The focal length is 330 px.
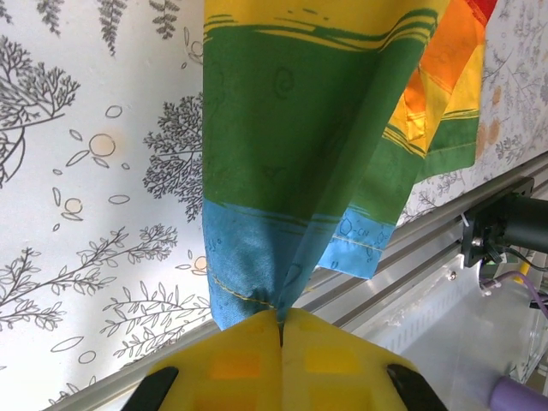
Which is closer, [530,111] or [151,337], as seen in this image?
[151,337]

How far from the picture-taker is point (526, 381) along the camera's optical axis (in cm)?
83.6

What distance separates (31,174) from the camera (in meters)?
0.117

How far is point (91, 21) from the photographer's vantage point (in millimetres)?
118

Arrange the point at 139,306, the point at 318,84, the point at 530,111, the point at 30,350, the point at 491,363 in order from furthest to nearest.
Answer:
the point at 491,363 → the point at 530,111 → the point at 139,306 → the point at 30,350 → the point at 318,84

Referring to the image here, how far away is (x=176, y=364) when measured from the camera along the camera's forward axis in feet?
0.215

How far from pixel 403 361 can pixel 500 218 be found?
0.417m

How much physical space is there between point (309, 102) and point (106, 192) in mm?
88

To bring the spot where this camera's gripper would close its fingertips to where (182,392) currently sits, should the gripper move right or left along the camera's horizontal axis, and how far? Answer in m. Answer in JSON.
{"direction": "left", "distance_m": 0.018}

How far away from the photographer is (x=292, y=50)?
103mm

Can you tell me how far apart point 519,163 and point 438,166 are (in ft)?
0.822

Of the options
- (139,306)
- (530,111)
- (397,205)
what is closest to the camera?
(139,306)

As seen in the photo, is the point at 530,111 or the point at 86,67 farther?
the point at 530,111

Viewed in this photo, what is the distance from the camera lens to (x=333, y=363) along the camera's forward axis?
73 millimetres

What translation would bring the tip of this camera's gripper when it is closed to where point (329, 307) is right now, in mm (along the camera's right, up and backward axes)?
(37, -40, -150)

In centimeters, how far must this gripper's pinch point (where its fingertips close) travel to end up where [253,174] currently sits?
4.8

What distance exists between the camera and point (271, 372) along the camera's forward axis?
6.2 centimetres

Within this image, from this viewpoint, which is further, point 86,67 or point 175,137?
point 175,137

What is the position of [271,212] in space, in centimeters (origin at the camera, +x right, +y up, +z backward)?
(-0.2, -0.2, -11.1)

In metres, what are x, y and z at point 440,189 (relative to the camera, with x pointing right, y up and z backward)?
(0.155, 0.016, -0.315)

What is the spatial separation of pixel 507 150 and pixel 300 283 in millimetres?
419

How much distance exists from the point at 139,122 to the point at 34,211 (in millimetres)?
51

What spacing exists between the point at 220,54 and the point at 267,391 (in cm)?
9.9

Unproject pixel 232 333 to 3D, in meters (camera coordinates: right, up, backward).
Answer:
(-0.010, -0.030, -0.078)

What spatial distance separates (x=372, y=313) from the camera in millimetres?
283

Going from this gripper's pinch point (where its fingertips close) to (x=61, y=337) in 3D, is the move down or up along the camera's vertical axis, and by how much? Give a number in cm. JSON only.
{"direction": "down", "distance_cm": 1.9}

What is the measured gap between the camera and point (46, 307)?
0.421 feet
